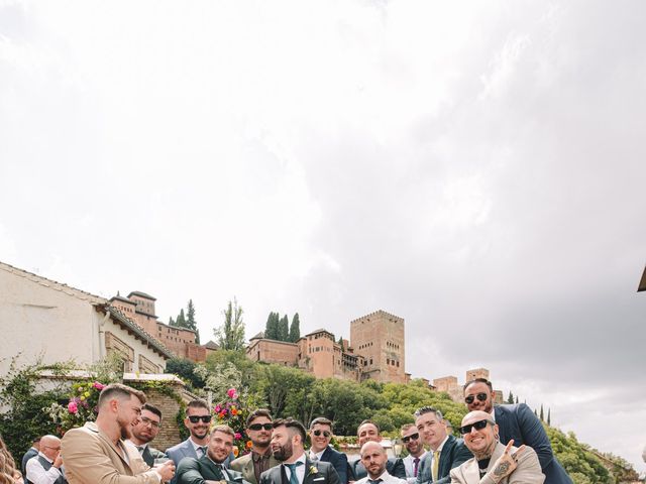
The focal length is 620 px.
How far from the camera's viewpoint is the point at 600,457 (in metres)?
59.9

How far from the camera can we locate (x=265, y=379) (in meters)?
66.7

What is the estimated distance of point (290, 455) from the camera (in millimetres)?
5855

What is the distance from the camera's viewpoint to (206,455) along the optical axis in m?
5.78

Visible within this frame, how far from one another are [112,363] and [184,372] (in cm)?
5745

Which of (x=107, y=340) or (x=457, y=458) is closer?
(x=457, y=458)

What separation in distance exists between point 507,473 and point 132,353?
2042 centimetres

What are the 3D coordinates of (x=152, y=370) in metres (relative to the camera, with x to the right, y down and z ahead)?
(-6.94, 5.25, 25.48)

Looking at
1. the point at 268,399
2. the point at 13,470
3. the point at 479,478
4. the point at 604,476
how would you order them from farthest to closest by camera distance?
the point at 268,399 > the point at 604,476 > the point at 479,478 > the point at 13,470

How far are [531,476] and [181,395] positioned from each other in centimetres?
1086

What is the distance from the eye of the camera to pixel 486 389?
5.48 metres

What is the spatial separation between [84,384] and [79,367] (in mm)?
4977

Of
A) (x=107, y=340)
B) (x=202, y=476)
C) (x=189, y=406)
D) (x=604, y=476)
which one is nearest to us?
(x=202, y=476)

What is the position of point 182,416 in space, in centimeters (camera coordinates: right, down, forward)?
(-308, 383, 1365)

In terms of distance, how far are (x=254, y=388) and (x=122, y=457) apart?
6201 cm

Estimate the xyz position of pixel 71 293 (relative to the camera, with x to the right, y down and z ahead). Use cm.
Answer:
(-766, 158, 1900)

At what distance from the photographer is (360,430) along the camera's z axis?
722 cm

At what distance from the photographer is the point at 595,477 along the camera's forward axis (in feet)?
178

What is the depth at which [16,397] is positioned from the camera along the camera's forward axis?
48.6ft

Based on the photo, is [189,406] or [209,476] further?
[189,406]

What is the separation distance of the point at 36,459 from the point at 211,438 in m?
2.76

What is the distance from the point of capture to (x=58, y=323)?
739 inches

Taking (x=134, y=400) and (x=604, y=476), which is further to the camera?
(x=604, y=476)
